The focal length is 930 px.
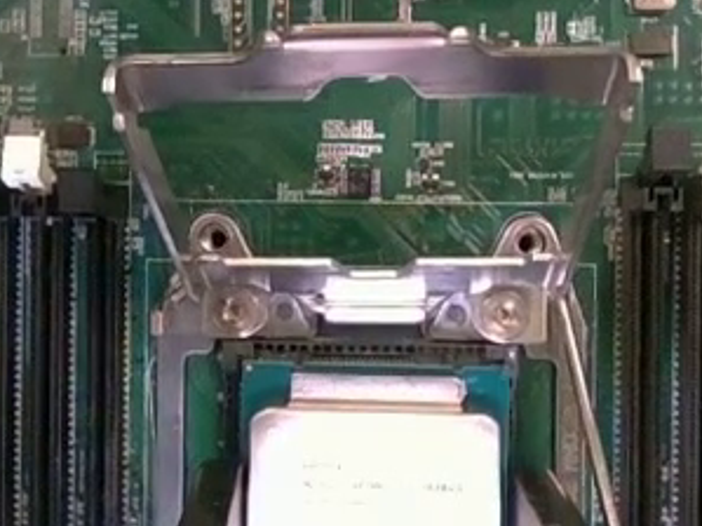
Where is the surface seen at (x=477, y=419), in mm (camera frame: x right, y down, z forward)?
(21, 26, 155)

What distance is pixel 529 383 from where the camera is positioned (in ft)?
0.54

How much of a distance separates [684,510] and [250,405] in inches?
3.04

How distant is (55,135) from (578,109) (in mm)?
95

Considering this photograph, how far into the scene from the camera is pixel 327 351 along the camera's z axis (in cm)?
16.2

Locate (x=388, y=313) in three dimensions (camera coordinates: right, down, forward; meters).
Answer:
(0.006, 0.009, 0.162)

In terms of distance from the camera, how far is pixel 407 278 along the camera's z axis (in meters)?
0.16

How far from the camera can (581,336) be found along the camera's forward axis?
164 mm

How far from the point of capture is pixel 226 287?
16.2 cm

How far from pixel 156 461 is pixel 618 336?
0.09m

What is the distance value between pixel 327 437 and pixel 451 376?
2.4 centimetres

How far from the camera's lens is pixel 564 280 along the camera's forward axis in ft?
0.53

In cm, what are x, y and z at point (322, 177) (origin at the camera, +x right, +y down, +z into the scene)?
(-0.5, -1.5, 16.6)

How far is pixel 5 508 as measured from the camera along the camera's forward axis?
0.17m

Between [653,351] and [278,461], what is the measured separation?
0.220ft

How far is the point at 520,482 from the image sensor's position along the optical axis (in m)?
0.15

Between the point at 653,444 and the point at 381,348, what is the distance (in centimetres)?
5.0

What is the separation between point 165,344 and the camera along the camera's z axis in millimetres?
164
